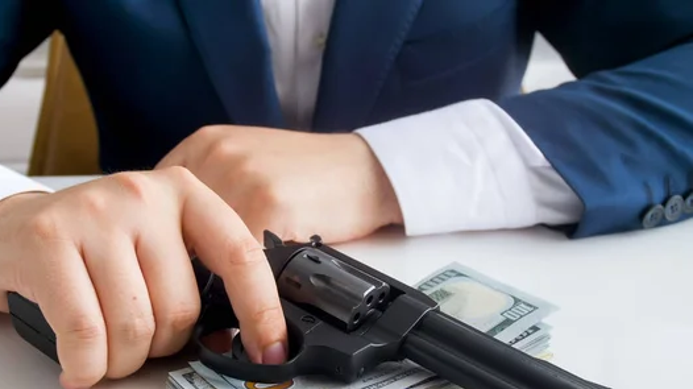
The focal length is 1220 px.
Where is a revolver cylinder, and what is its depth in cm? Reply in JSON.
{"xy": [331, 288], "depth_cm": 42.2}
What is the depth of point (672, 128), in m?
0.55
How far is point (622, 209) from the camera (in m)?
0.53
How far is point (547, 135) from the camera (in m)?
0.54
